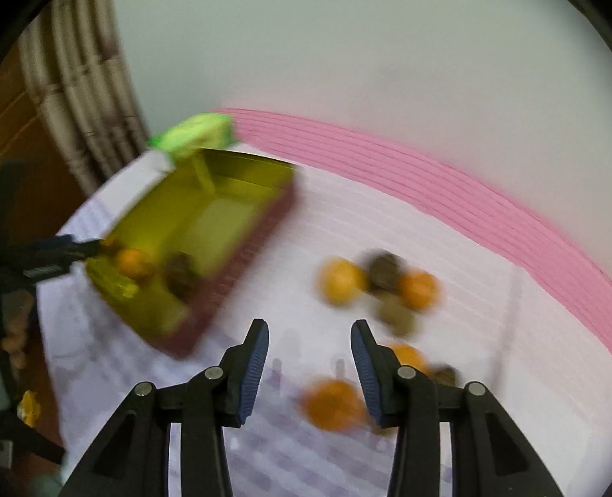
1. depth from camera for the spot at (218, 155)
That's 12.5in.
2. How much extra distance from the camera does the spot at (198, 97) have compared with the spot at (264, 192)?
About 10.8in further away.
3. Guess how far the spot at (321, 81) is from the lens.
That's 15.1in.
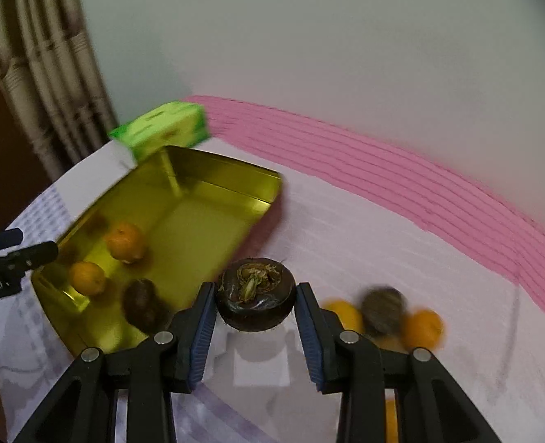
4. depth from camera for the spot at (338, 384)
That's 2.5in.
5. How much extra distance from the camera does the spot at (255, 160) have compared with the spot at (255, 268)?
About 9.0in further away.
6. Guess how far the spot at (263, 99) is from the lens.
That's 17.9in.
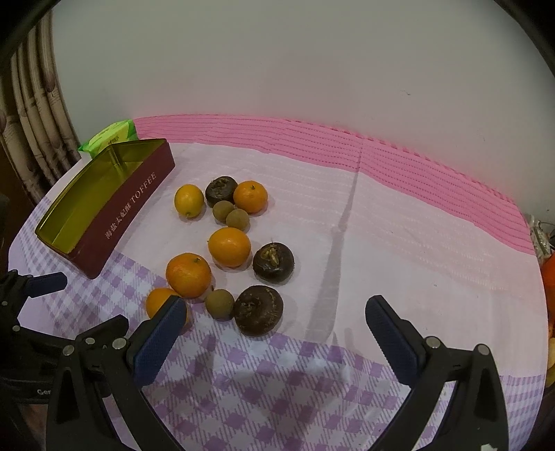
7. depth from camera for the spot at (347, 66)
That's 11.3in.
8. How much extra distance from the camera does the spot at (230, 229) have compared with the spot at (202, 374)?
About 2.2in further away.
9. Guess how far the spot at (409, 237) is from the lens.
That's 9.0in.
